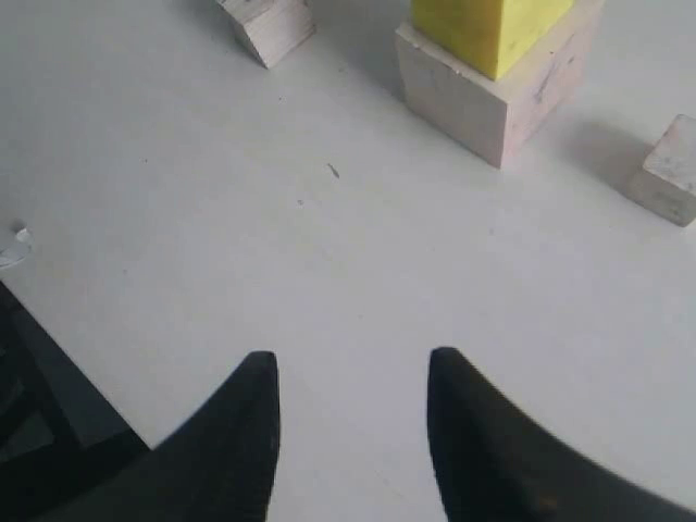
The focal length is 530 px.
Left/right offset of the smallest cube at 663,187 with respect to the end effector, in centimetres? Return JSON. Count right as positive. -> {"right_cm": 17.2}
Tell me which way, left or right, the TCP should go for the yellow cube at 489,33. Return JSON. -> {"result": "right"}
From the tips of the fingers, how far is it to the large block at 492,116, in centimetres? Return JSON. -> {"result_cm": 22.3}
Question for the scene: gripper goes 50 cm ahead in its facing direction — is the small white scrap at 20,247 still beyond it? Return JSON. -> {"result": false}
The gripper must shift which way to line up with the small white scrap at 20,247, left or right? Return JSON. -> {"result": "left"}
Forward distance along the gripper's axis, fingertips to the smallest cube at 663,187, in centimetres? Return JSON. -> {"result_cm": 18.1}
